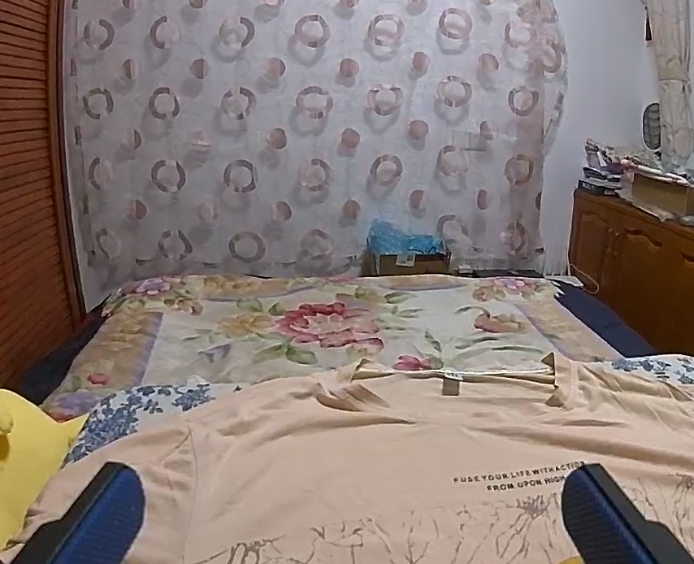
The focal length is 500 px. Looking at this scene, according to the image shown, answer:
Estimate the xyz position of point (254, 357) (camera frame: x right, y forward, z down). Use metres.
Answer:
(-0.208, 1.105, 0.167)

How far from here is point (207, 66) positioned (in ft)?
6.394

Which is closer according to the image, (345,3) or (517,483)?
(517,483)

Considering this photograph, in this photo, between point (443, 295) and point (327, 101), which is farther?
point (327, 101)

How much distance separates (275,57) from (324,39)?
22.1 centimetres

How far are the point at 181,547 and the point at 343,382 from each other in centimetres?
22.8

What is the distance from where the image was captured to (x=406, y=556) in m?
0.265

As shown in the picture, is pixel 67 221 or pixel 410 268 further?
pixel 410 268

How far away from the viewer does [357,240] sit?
2.258 meters

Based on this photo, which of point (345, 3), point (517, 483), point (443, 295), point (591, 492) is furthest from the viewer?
point (345, 3)

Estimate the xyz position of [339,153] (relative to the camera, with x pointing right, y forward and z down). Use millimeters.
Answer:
(-34, 2140, -563)

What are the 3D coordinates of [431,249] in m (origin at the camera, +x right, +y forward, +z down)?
(0.361, 2.139, -0.144)

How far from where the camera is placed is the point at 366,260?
2.228 meters

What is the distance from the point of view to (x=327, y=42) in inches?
78.01

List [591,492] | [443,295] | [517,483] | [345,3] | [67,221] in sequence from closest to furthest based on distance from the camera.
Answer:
[591,492] < [517,483] < [67,221] < [443,295] < [345,3]

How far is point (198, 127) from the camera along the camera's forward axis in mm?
2025

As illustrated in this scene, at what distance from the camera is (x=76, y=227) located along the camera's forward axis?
2078mm

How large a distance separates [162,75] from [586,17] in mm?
2006

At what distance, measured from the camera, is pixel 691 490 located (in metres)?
0.293

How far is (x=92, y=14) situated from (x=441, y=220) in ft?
6.145

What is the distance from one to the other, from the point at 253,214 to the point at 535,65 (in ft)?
4.824

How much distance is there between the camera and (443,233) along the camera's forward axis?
2.275 m

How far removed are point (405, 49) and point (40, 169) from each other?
5.183 ft
